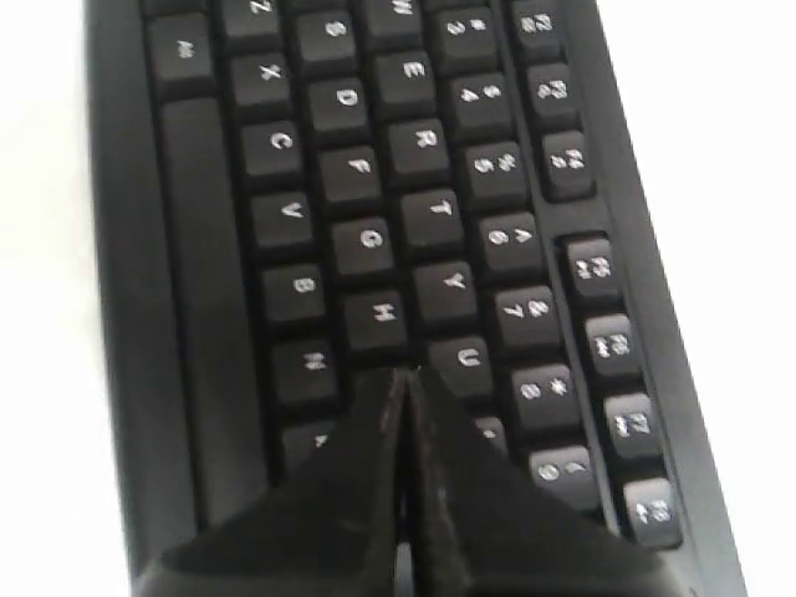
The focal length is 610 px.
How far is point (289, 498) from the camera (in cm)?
7.2
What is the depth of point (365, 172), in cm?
15.8
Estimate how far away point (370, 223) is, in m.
0.155
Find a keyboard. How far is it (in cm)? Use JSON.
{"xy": [346, 187], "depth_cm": 15.7}
